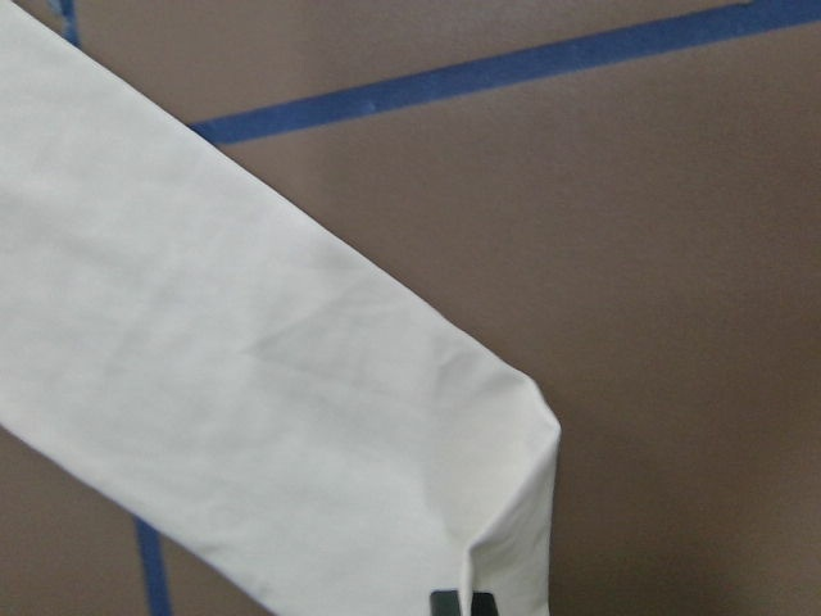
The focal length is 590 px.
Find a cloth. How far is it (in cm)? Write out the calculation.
Position in the image: (209, 358)
Edges: (128, 509), (326, 233)
Span in the image = sqrt((326 - 128)^2 + (509 - 233)^2) = 340 px
Physical span ≈ 12.8 cm
Distance from the camera = focal length * physical span / span in the image = 590 * 12.8 / 340 = 22.2 cm
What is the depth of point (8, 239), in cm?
22.8
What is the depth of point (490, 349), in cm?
19.6
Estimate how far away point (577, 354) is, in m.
0.191
